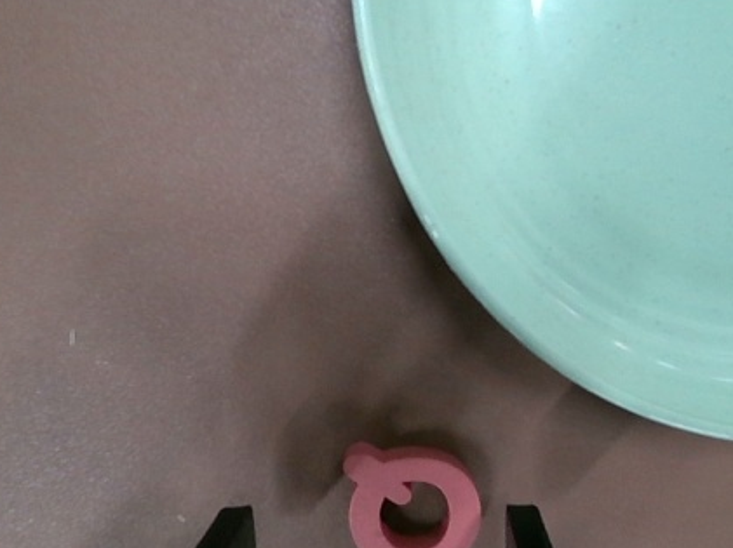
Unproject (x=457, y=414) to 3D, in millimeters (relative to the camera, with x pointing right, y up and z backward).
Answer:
(23, -35, -167)

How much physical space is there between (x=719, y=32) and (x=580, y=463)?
10.9cm

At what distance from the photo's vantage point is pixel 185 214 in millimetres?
161

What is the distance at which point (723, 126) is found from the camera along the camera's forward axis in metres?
0.150

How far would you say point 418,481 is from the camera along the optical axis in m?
0.164

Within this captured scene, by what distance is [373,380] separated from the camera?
0.166m

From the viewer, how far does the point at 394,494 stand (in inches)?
6.50

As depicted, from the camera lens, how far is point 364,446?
168 mm

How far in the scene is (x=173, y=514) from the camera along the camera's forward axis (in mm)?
173

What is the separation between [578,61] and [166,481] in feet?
0.464

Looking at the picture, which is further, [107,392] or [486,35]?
[107,392]

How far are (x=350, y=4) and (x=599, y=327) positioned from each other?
9.1cm

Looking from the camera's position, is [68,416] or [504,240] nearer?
[504,240]

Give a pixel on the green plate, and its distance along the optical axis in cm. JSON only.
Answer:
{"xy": [699, 131], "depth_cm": 15.0}

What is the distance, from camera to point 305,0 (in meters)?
0.153

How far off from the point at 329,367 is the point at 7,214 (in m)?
0.082

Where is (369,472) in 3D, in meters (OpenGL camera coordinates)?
(0.001, -0.049, -0.165)

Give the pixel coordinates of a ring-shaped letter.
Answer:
[413,507]
